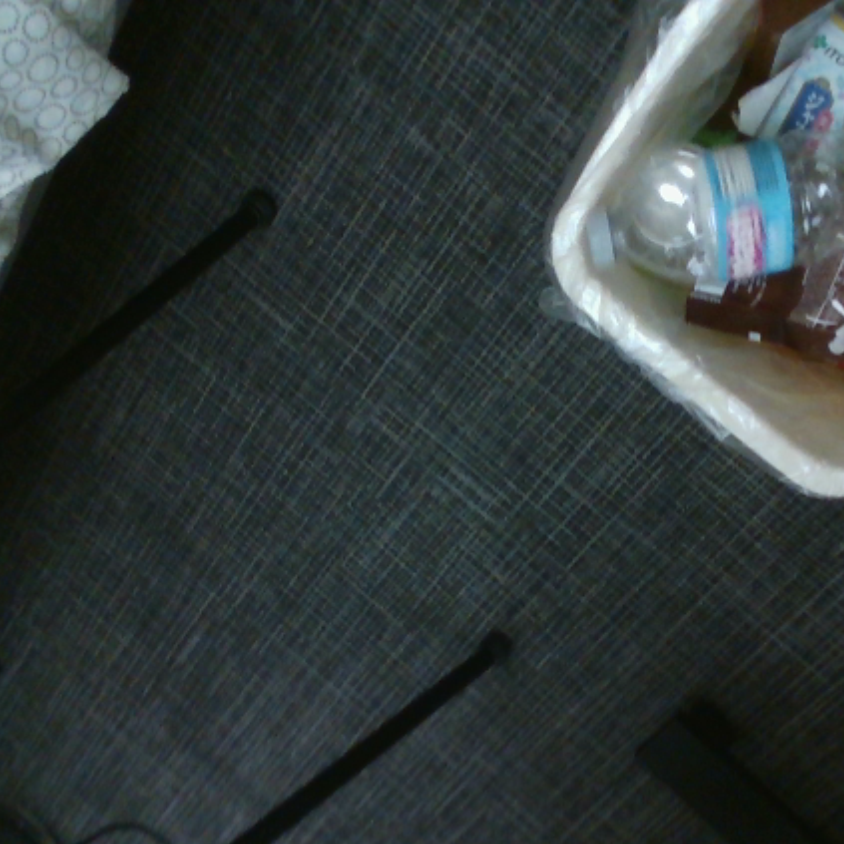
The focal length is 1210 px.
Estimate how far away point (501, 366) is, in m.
1.034
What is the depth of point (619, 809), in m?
1.166
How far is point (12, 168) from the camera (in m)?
0.674
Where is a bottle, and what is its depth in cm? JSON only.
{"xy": [739, 212], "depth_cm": 59.9}
